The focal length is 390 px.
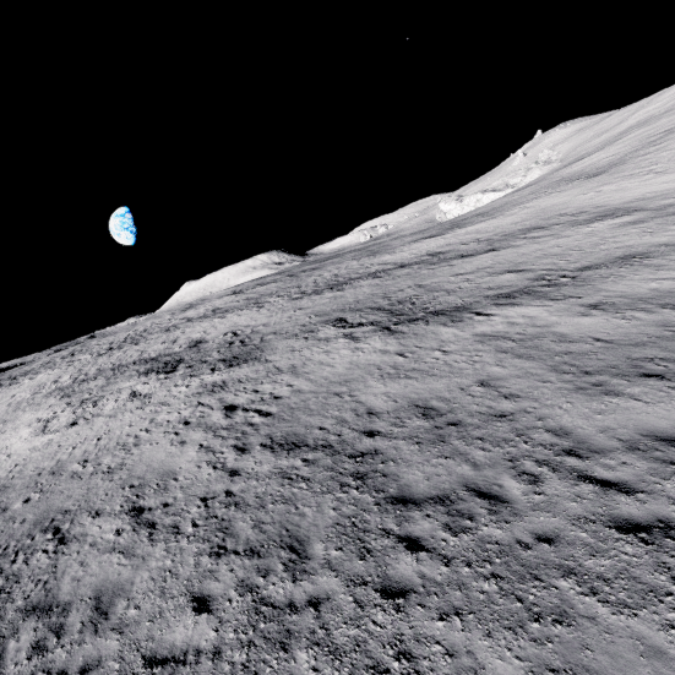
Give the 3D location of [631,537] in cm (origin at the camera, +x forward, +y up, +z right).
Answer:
(656, -330, 485)

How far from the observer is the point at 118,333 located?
6458 centimetres

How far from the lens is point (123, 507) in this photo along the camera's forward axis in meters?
11.1

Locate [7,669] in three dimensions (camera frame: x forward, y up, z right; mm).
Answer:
(7089, -6115, -6075)

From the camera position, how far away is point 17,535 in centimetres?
1138

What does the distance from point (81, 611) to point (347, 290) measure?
28.0 meters

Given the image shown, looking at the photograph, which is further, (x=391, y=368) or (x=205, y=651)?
(x=391, y=368)

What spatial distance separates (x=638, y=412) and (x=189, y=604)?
35.2 feet

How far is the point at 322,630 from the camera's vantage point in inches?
248

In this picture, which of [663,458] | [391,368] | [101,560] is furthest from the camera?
[391,368]

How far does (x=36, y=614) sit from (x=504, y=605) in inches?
369

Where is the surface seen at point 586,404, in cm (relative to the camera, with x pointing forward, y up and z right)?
(1023, -175, 640)

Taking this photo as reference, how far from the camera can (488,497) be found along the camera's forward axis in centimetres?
806

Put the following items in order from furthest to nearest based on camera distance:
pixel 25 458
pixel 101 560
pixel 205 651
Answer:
pixel 25 458
pixel 101 560
pixel 205 651

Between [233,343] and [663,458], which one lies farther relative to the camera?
[233,343]

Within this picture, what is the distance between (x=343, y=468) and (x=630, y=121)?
95169 mm

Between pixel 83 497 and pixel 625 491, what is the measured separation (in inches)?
574

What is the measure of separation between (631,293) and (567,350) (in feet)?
19.7

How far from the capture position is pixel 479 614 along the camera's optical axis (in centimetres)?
595

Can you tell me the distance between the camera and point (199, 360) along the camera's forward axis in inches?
1004

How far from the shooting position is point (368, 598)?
662cm

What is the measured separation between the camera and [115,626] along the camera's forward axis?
7367mm

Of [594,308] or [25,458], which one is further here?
[25,458]
